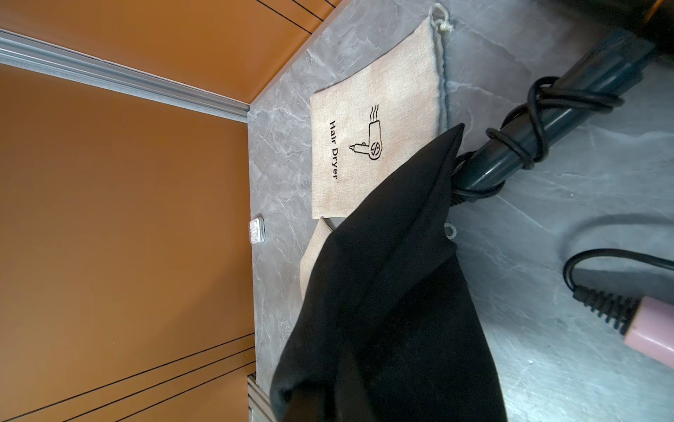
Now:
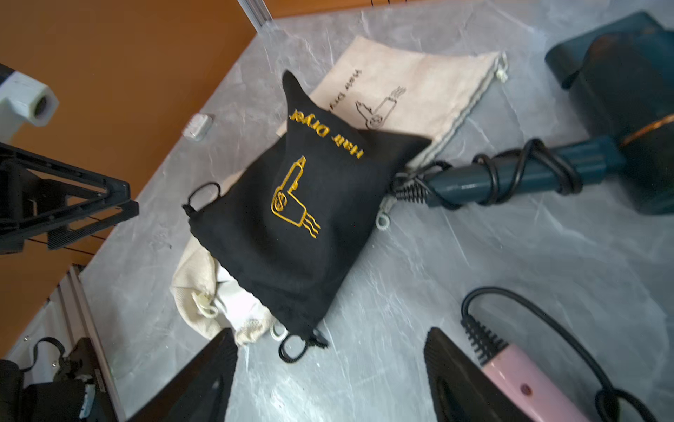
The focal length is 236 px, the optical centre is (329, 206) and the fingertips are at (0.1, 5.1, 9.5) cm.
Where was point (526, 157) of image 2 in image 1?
[535, 109]
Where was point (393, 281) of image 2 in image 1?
[484, 281]
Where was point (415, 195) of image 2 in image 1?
[454, 201]
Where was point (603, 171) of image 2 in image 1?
[633, 68]
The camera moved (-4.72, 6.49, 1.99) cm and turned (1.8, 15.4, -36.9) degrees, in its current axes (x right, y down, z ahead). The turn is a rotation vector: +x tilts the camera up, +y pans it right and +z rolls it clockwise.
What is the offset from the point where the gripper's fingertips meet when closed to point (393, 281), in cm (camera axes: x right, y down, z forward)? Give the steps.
Match in image 1: (484, 281)
Lens distortion: small
Corrected for the turn = (484, 281) rotated by (-1.8, -15.4, 36.9) degrees = (342, 335)
Parallax in y = 335 - 281 = 54 px
Pixels from centre = 335 - 206 = 129 px
Depth = (focal length · move down - pixels from centre · move ahead) / parallax = (236 · 6.49 - 129 · 1.99) / 54 = (1531.64 - 256.71) / 54 = 1274.93 / 54 = 23.6 cm
Right of the camera ≈ 6.4 cm
Down from the camera ≈ 7.0 cm
From the fingertips = (right, down, depth) - fingertips = (6.4, 7.0, 23.6) - (0.1, 5.1, 9.5) = (6.3, 1.9, 14.1) cm
Between the fingers? no
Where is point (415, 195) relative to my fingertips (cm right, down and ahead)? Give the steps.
Match in image 1: (454, 201)
Lens distortion: small
Corrected for the turn = (454, 201) rotated by (-1.8, -15.4, 36.9) degrees = (364, 259)
Parallax in y = 259 - 195 = 64 px
Pixels from centre = 259 - 206 = 53 px
Depth = (focal length · move down - pixels from centre · move ahead) / parallax = (236 · 6.49 - 53 · 1.99) / 64 = (1531.64 - 105.47) / 64 = 1426.17 / 64 = 22.3 cm
Right of the camera = (x - centre x) · depth / focal length = (415 - 329) · 22.3 / 236 = 8.1 cm
Down from the camera = (y - centre y) · depth / focal length = (195 - 206) · 22.3 / 236 = -1.0 cm
From the fingertips = (right, down, depth) - fingertips = (8.1, -1.0, 22.3) - (0.1, 5.1, 9.5) = (8.0, -6.1, 12.8) cm
Between the fingers? no
